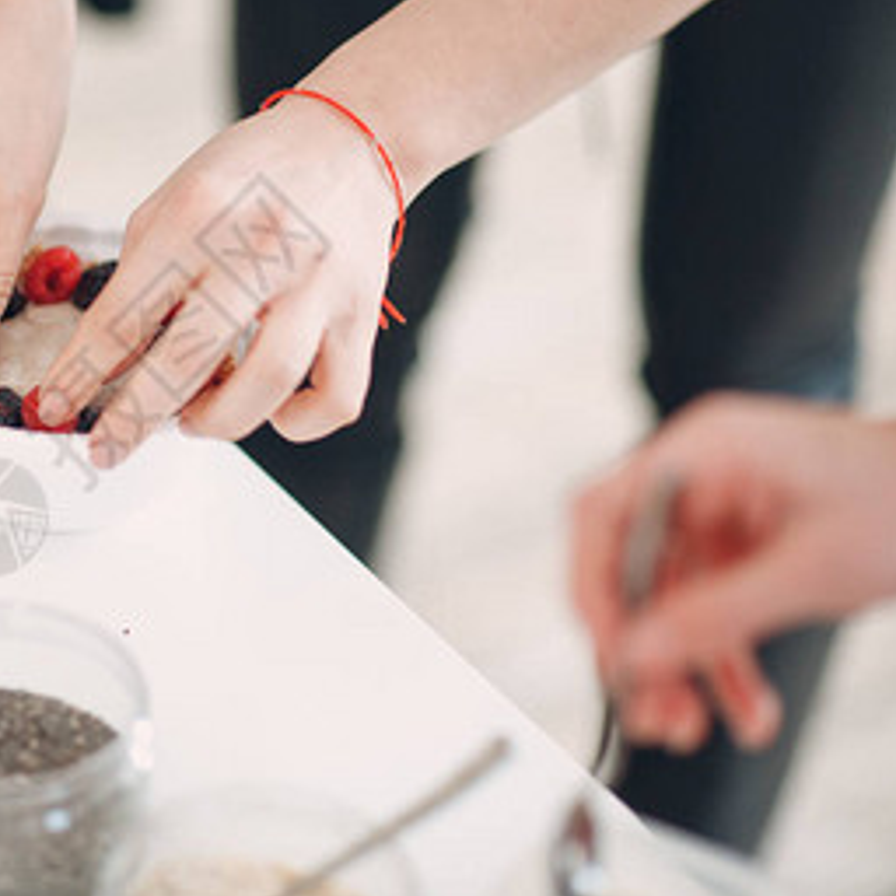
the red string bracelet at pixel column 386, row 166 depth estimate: 30.1 inches
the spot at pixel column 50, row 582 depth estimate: 29.8 inches
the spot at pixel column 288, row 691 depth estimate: 28.7 inches
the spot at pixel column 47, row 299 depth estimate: 31.4 inches
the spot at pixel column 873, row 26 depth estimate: 36.9 inches
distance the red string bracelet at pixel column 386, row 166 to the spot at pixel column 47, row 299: 4.8 inches
